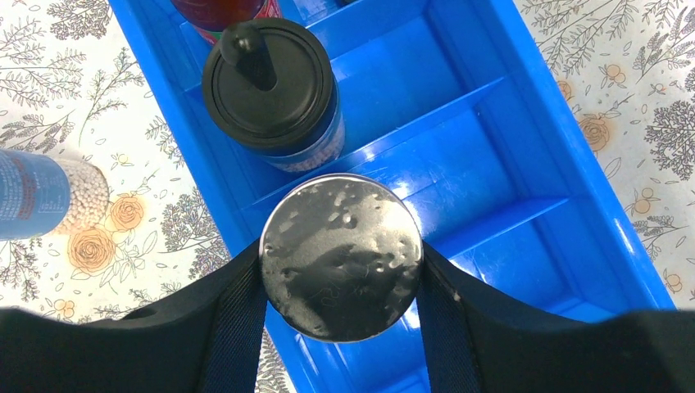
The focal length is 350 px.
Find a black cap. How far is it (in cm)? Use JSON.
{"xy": [269, 81], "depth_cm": 15.2}
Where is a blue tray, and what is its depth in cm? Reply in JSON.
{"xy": [464, 135], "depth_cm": 26.6}
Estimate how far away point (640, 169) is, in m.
0.267
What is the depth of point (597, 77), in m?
0.270
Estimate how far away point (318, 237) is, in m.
0.116
